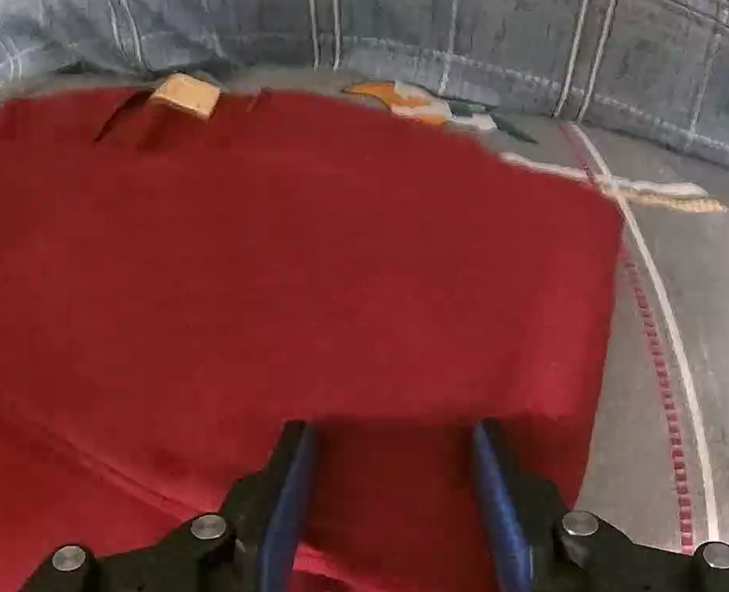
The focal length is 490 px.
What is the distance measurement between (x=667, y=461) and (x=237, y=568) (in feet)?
0.399

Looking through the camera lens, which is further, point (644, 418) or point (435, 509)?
point (644, 418)

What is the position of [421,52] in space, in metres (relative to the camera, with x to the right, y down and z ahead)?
(0.031, -0.140, 0.250)

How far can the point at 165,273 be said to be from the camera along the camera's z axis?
0.470 ft

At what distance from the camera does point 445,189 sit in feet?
0.546

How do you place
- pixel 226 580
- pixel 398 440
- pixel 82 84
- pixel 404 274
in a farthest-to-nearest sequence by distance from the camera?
pixel 82 84, pixel 404 274, pixel 398 440, pixel 226 580

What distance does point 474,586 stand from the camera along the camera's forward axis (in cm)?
8.9

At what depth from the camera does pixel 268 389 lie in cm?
11.9

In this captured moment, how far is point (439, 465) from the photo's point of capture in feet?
0.352

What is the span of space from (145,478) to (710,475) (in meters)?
0.161

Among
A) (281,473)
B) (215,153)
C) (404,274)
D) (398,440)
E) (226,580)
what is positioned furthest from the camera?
(215,153)

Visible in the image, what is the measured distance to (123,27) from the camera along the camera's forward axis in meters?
0.262

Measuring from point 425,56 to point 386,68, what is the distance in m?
0.025

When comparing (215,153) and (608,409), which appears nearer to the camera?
(608,409)

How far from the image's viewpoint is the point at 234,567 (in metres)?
0.067

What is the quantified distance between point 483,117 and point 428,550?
21.5 cm

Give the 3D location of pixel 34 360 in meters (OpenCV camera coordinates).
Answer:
(-0.103, 0.020, 0.124)

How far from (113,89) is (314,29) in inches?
5.00

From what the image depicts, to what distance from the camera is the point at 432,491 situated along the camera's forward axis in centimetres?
10.3

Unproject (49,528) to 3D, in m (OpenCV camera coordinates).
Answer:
(-0.086, 0.062, 0.099)

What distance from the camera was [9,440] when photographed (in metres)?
0.113

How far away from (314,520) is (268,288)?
0.221 ft
